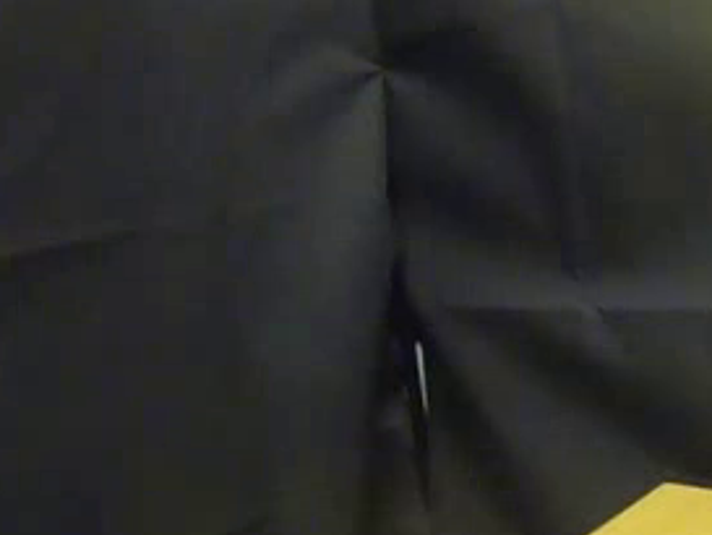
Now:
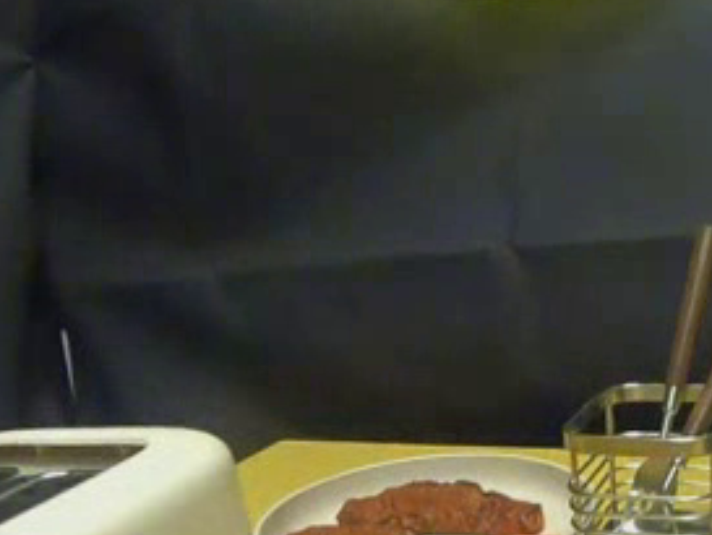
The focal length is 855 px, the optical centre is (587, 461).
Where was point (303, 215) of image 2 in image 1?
[697, 257]
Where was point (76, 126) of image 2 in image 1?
[434, 144]
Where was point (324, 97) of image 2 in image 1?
out of view
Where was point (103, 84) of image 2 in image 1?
[462, 103]
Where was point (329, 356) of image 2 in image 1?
out of view
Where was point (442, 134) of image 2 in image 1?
out of view
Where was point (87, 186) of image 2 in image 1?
[450, 206]
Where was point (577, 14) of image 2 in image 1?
out of view
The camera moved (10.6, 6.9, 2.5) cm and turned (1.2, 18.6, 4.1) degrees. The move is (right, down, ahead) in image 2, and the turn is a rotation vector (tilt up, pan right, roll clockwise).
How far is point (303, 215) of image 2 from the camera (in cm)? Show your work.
Match in image 1: (697, 257)
Lens distortion: too large to triangulate
Depth by eye ≈ 77.6 cm
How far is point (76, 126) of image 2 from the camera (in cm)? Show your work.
Match in image 1: (434, 144)
Lens distortion: too large to triangulate
Depth by eye ≈ 81.5 cm
